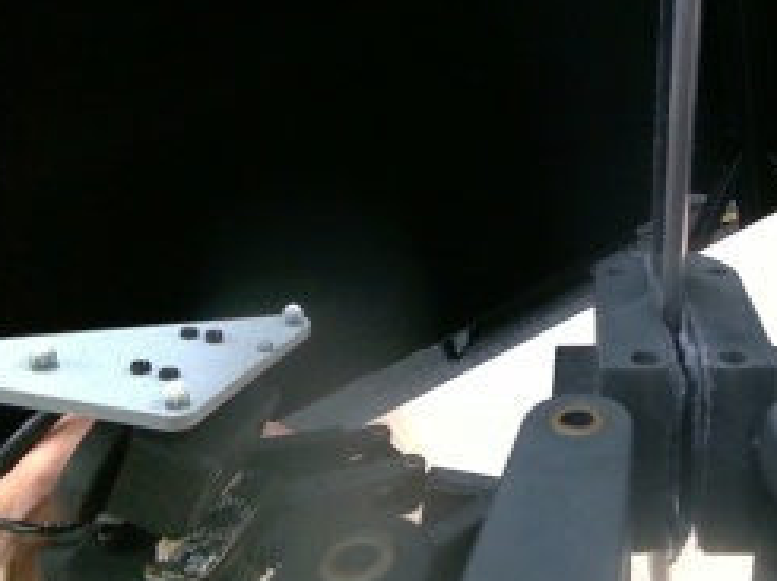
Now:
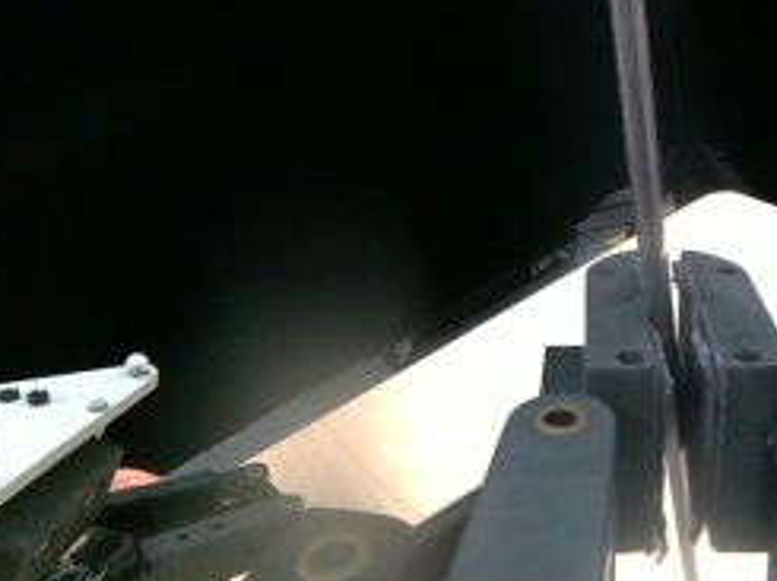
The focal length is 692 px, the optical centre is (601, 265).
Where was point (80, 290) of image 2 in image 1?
[168, 262]
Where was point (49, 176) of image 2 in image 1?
[148, 152]
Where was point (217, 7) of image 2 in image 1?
out of view
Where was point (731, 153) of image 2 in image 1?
out of view
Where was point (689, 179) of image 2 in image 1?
[754, 187]
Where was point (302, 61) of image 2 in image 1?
[386, 53]
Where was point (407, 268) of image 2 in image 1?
[471, 259]
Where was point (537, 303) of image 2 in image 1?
hidden
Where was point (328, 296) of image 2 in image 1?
[394, 282]
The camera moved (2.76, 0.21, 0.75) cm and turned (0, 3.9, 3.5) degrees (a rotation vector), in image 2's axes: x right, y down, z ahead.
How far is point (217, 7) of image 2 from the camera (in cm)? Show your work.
Same point in image 1: out of view, so can't triangulate
Depth by eye ~ 100.8 cm
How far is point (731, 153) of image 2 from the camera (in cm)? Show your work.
Same point in image 1: out of view, so can't triangulate
Depth by eye ~ 151.6 cm
